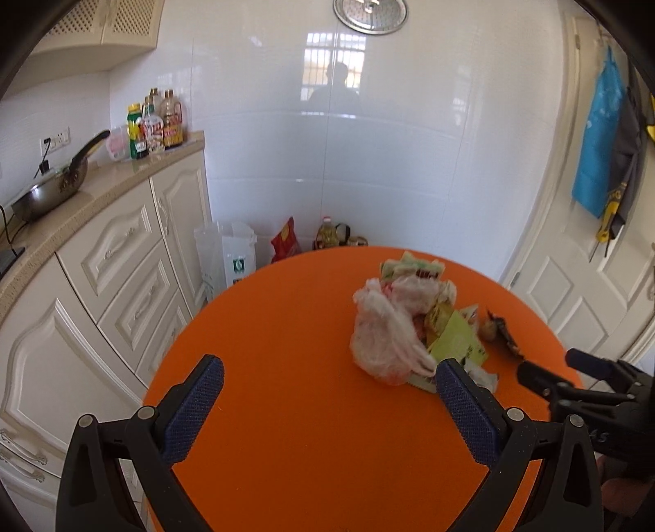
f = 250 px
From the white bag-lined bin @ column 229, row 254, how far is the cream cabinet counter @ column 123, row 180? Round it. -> approx. 52cm
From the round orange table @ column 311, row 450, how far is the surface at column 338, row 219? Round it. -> approx. 106cm
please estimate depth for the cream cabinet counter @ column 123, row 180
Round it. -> approx. 52cm
